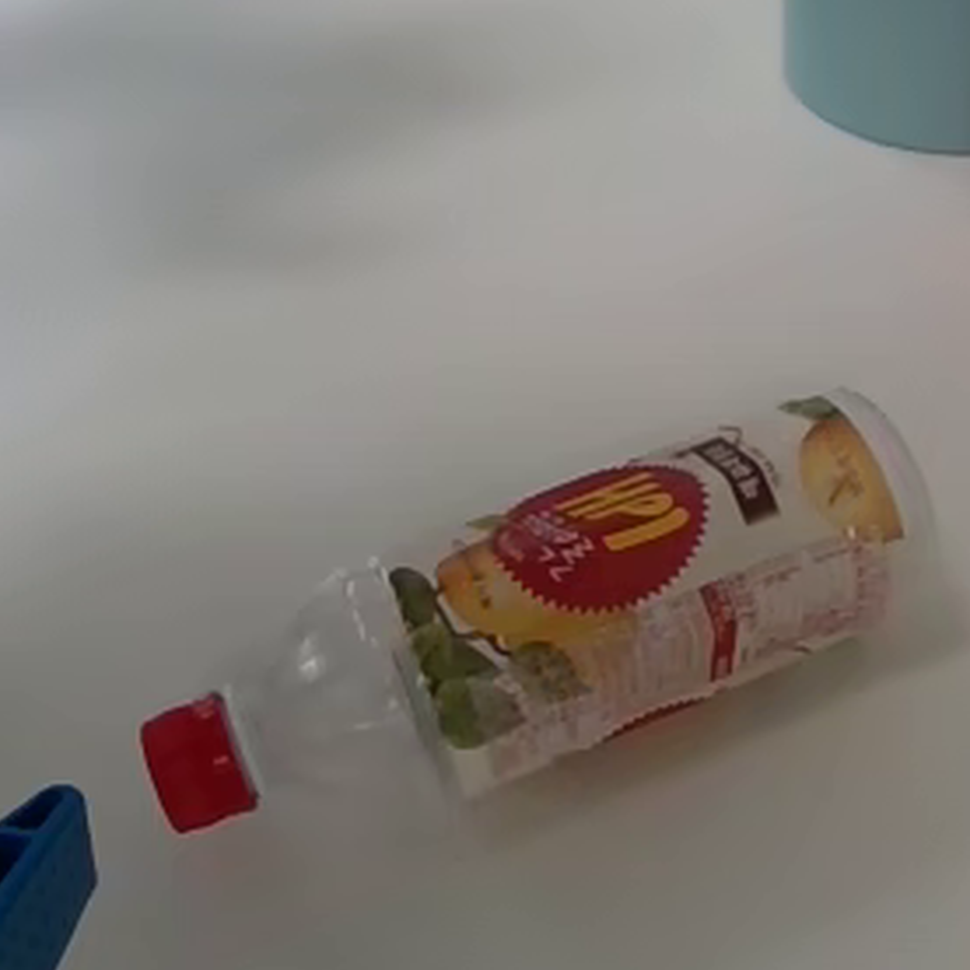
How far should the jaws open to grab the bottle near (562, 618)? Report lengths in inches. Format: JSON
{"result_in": 2.6}
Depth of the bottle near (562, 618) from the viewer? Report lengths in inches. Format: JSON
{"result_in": 13.4}
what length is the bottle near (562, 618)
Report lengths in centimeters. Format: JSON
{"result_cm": 20.9}
